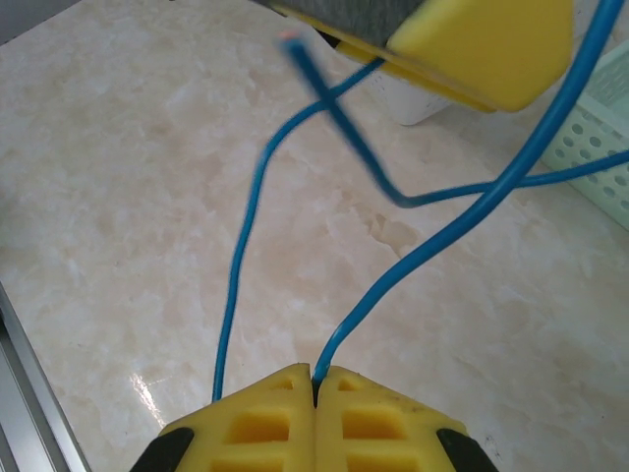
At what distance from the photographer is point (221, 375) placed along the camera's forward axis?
27.6 cm

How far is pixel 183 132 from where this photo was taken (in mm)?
383

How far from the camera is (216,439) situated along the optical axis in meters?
0.062

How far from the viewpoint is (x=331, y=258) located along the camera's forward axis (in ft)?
1.017

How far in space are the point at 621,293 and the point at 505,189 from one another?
28.5 cm

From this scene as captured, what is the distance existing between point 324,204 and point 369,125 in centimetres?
9.3

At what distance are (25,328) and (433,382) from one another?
1.059ft

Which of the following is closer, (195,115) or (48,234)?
(48,234)

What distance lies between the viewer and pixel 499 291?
28.5 centimetres

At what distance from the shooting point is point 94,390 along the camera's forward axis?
0.286 meters

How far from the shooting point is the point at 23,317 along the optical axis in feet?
1.040

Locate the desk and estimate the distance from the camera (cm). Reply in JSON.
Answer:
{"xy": [119, 197], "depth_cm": 35.8}

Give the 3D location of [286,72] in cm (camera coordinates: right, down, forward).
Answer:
(-3.0, -17.5, 40.3)

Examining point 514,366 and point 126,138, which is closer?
point 514,366

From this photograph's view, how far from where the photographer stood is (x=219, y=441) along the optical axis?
0.202 ft

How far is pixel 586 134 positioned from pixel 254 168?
0.854ft

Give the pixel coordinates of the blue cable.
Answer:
(436, 242)

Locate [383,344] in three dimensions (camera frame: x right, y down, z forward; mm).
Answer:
(50, 75, 278)

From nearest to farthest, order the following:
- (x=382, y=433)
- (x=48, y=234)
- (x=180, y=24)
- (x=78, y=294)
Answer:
1. (x=382, y=433)
2. (x=78, y=294)
3. (x=48, y=234)
4. (x=180, y=24)
